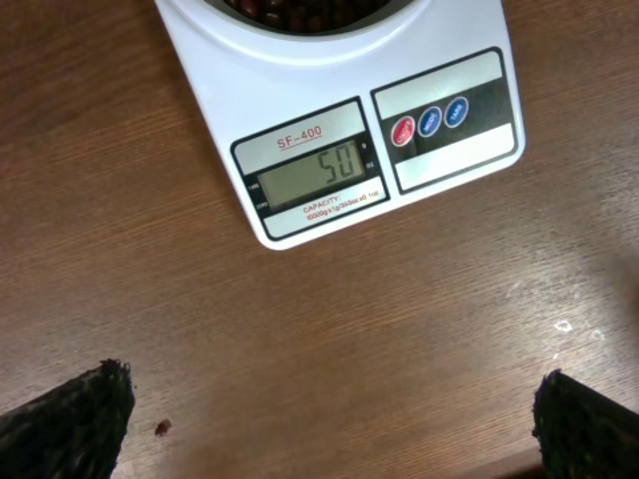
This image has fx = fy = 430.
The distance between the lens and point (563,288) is 10.4 inches.
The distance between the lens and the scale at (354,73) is 8.1 inches.
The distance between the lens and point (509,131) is 8.7 inches.
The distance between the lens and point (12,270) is 9.7 inches.
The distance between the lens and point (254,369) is 10.5 inches.
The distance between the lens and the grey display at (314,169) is 8.7 inches.
